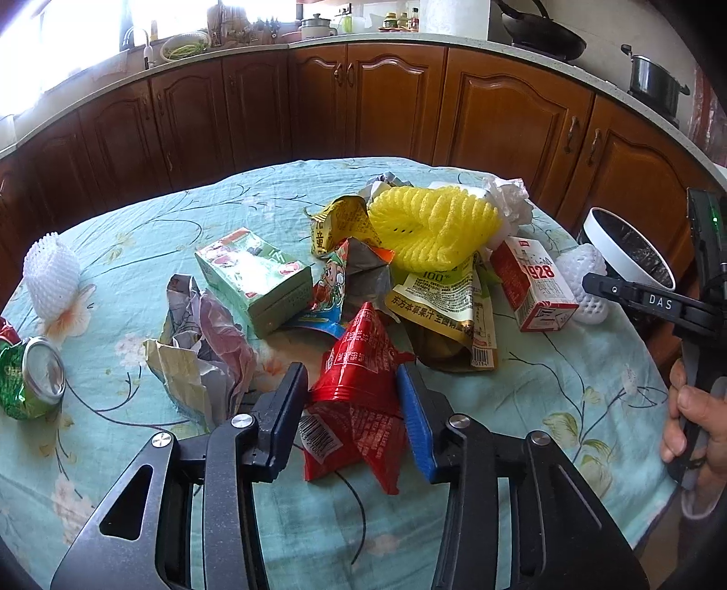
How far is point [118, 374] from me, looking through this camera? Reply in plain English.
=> I'd estimate 5.7 inches.
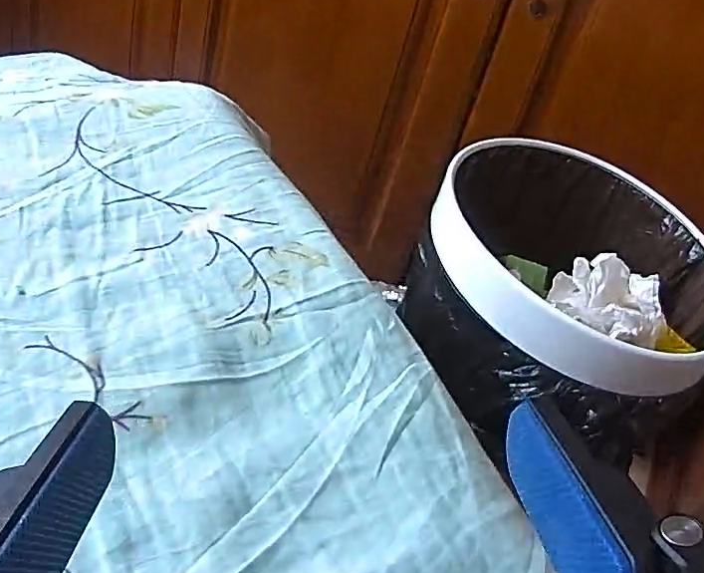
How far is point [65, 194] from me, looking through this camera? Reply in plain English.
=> I'd estimate 11.6 inches.
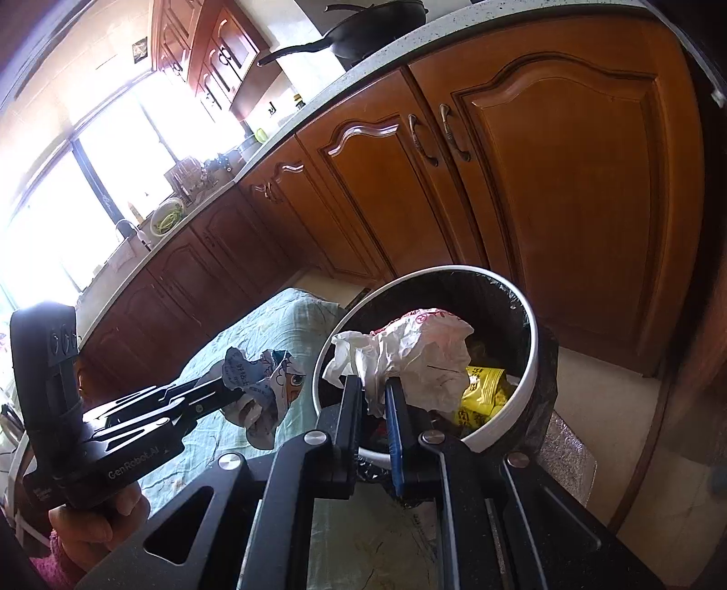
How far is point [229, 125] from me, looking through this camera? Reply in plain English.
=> I'd estimate 67.5 inches.
